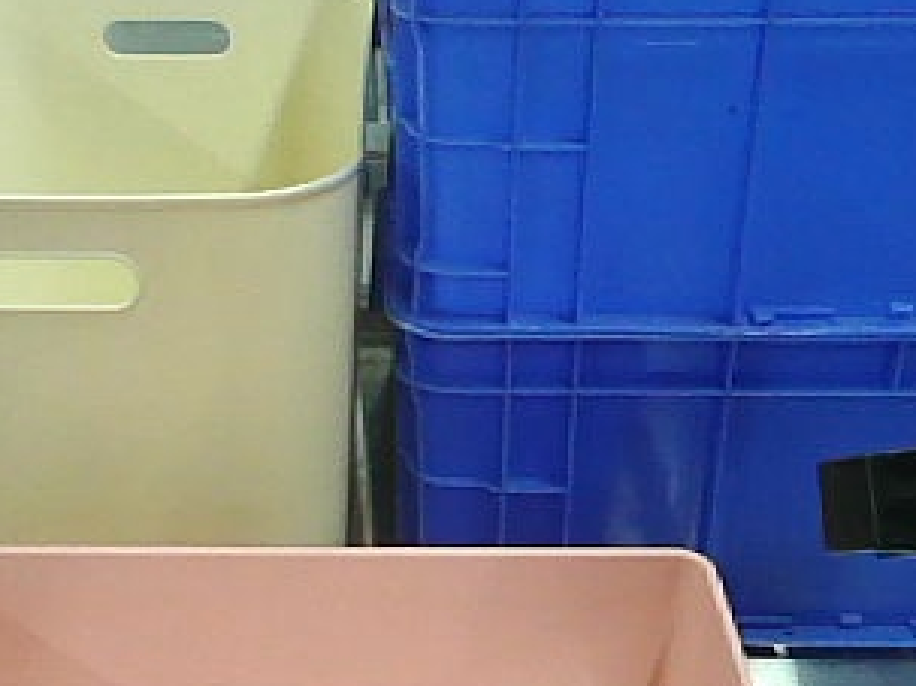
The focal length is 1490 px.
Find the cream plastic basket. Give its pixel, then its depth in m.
(43, 270), 0.947 m
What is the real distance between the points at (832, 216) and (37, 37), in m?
0.51
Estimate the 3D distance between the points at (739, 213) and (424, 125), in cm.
13.0
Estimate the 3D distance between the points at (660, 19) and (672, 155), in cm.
5.4
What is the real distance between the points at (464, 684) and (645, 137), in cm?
23.1
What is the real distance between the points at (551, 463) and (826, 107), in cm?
18.9
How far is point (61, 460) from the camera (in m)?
0.62
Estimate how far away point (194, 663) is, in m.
0.60
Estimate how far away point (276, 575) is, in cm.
58.5
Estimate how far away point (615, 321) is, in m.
0.61
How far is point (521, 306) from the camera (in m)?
0.61
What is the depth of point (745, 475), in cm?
65.0
